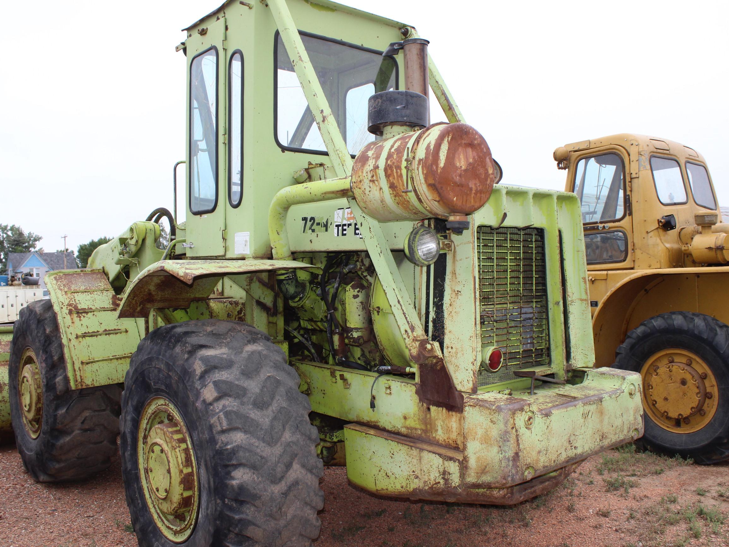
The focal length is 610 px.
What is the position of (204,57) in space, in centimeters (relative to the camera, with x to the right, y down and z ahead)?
(-103, -140, 393)

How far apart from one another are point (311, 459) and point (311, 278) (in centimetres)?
115

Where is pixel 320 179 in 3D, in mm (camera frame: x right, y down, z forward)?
(-266, -565, 3656)

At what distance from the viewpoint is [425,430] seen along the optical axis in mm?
2817

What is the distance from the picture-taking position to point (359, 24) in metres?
3.98

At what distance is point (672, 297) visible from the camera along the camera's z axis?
5.83m

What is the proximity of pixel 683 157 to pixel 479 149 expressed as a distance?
4949 mm

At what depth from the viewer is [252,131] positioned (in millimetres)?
3503

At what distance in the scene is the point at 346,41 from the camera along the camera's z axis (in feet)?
12.8

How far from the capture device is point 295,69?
10.8ft

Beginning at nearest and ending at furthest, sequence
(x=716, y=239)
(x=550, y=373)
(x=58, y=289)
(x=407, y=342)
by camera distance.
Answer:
(x=407, y=342) → (x=550, y=373) → (x=58, y=289) → (x=716, y=239)

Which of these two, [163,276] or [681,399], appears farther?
[681,399]

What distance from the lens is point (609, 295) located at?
5663 millimetres

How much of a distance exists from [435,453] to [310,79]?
78.8 inches

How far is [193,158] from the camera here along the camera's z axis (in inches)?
163

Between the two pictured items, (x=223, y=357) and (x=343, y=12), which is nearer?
(x=223, y=357)

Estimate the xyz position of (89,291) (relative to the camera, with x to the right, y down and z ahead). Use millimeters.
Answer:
(-2048, 135, 4513)

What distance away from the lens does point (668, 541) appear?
3627 millimetres

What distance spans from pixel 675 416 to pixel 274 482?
13.2ft

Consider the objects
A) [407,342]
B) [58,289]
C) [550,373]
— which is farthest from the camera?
[58,289]

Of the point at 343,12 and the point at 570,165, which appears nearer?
the point at 343,12

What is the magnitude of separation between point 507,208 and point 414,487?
144 cm

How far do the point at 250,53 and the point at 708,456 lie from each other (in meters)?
4.74
